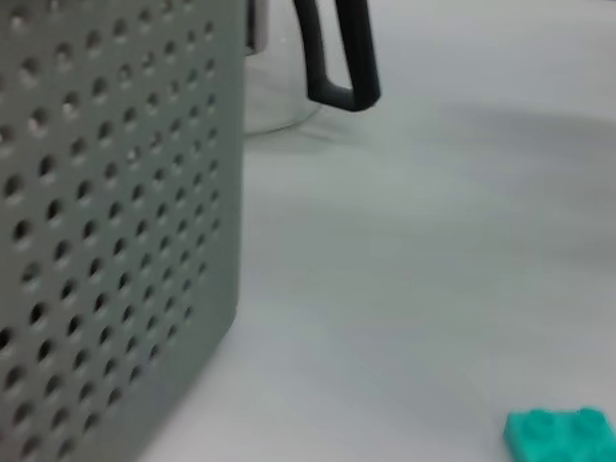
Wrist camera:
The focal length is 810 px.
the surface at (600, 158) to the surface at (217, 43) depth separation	21.4 centimeters
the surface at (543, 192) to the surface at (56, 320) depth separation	22.6 centimeters
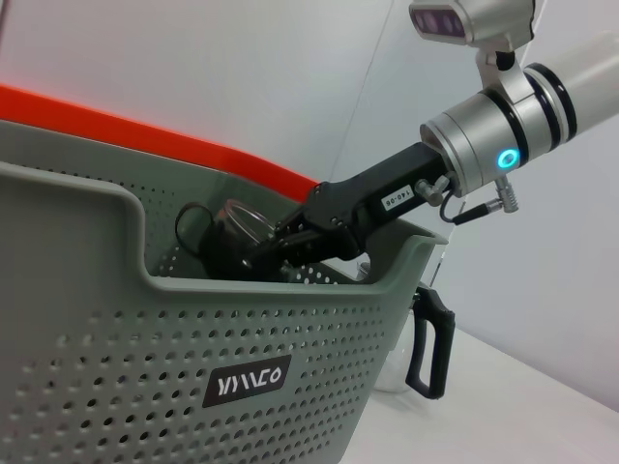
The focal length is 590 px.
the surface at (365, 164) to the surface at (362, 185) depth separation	35.4 centimeters
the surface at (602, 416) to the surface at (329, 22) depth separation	16.8 centimeters
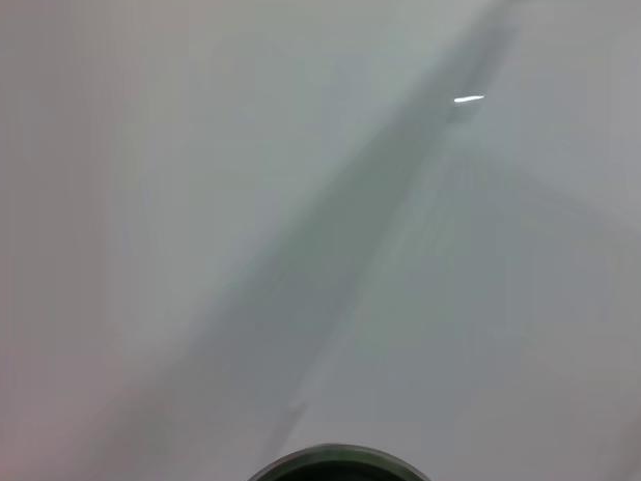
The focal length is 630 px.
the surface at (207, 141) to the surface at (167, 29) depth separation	8.7 centimeters
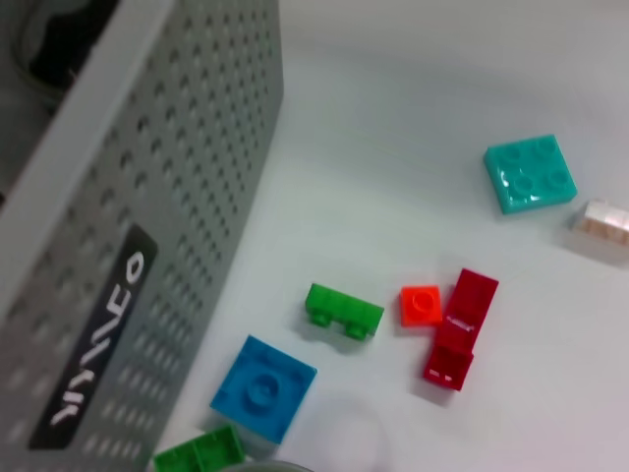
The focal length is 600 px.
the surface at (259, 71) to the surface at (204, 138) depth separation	4.4 centimeters
